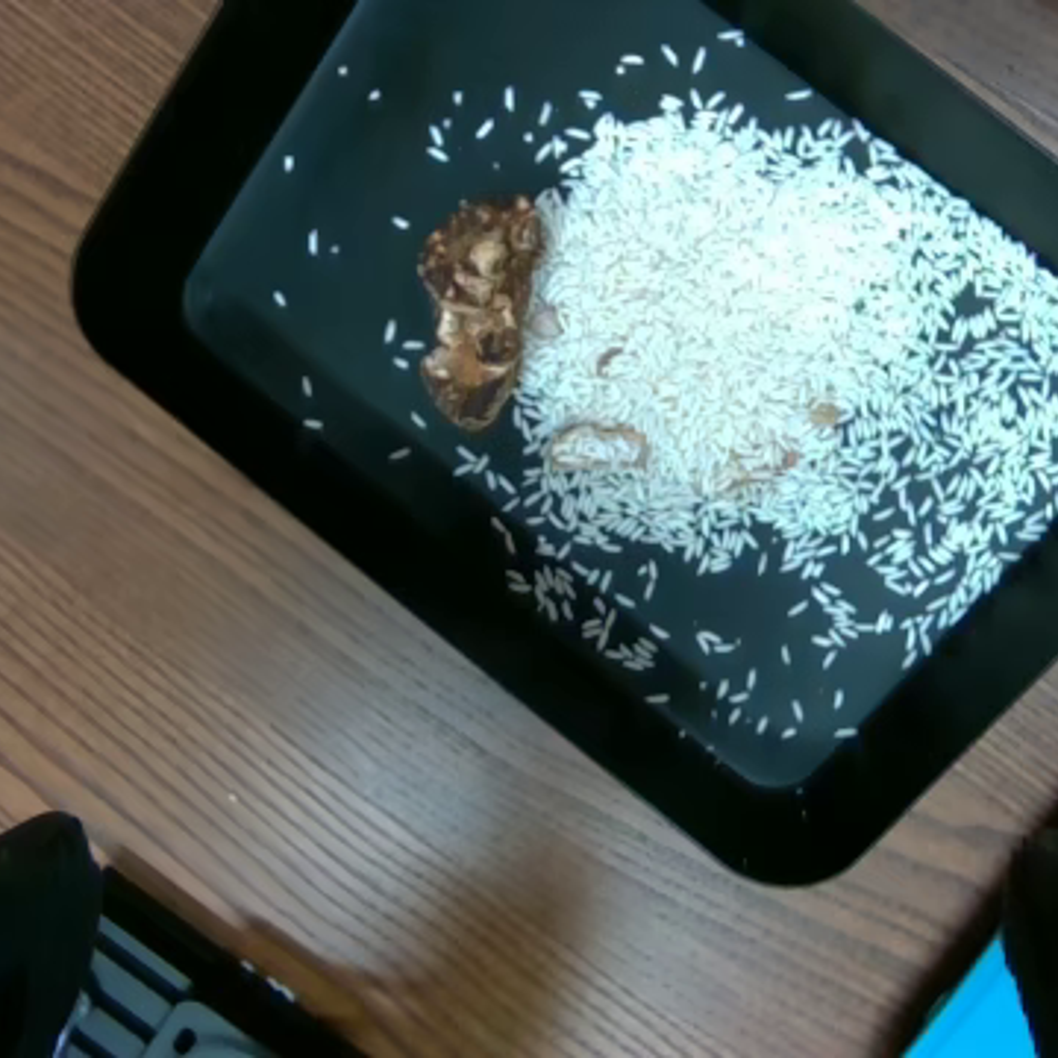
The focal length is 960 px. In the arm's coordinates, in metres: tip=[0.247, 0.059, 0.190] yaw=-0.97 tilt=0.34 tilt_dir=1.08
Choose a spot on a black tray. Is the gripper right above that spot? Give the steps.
Black tray: at (792, 806)
Going straight down, the gripper lands at: (658, 550)
Gap right in the picture ≈ 0.042 m
Gap up in the picture ≈ -0.076 m
Picture right, in the arm's axes = (cos(yaw), sin(yaw)) = (cos(-0.97), sin(-0.97)) = (0.565, -0.825)
Picture up, in the arm's axes = (-sin(yaw), cos(yaw)) = (0.825, 0.565)
Move = gap right × picture right + gap up × picture up = 0.042 × (0.565, -0.825) + (-0.076) × (0.825, 0.565) = (-0.039, -0.078) m
New position = tip + move = (0.247, 0.059) + (-0.039, -0.078) = (0.208, -0.019) m
Distance to move = √((-0.039)² + (-0.078)²) = 0.087 m
Lined up (within 0.02 m)? 0.087 ≥ 0.02, so no
